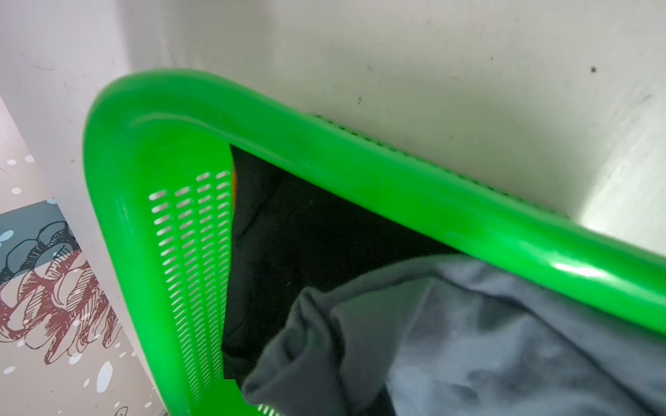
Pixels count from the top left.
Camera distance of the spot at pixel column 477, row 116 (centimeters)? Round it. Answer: around 14 centimeters
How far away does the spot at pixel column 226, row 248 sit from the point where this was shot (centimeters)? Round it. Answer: around 20 centimeters
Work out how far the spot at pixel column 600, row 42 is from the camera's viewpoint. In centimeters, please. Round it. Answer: around 11 centimeters
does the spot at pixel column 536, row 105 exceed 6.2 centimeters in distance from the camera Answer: yes
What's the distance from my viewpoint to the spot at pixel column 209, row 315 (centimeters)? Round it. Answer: around 22 centimeters
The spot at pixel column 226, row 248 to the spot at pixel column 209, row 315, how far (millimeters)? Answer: around 58 millimeters
